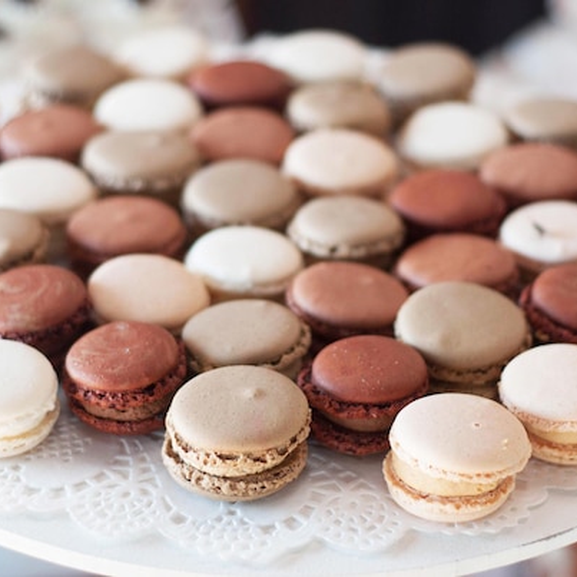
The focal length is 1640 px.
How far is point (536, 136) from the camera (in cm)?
67.1
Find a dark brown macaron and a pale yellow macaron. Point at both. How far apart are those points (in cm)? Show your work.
Dark brown macaron: at (361, 391), depth: about 52.1 cm
Pale yellow macaron: at (454, 457), depth: about 49.4 cm
Gap in the image plane: about 3.3 cm
Depth gap = 52.1 - 49.4 = 2.7 cm
Distance = sqrt(gap in the image plane^2 + depth gap^2) = sqrt(3.3^2 + 2.7^2) = 4.3 cm
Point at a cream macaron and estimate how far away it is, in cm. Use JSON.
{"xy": [236, 433], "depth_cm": 50.1}
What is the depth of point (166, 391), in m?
0.530
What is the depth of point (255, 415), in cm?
50.6
